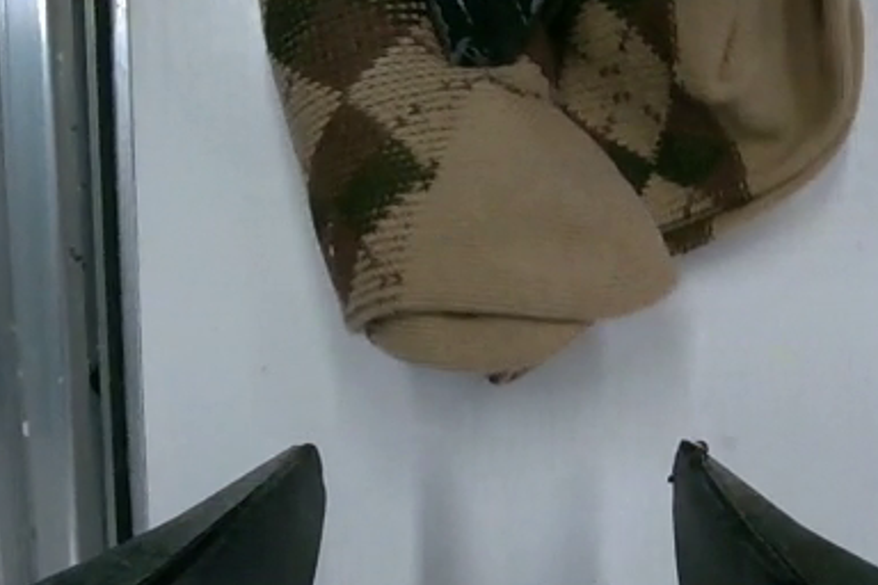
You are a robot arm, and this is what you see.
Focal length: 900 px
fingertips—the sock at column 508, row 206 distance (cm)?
Right now, the sock at column 508, row 206 is 4.4 cm from the gripper tips.
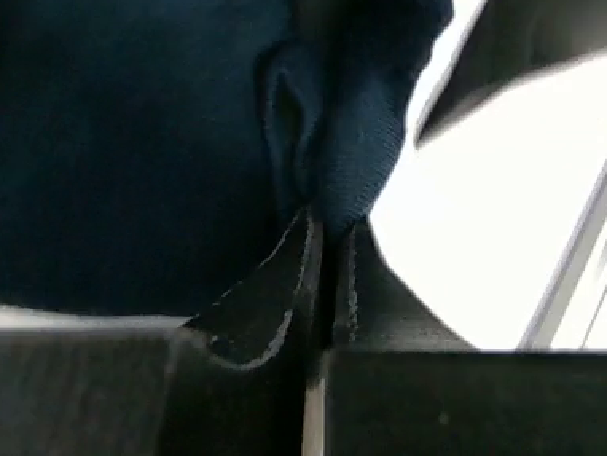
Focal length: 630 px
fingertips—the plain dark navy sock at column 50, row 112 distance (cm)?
Right now, the plain dark navy sock at column 50, row 112 is 6.7 cm from the gripper tips.
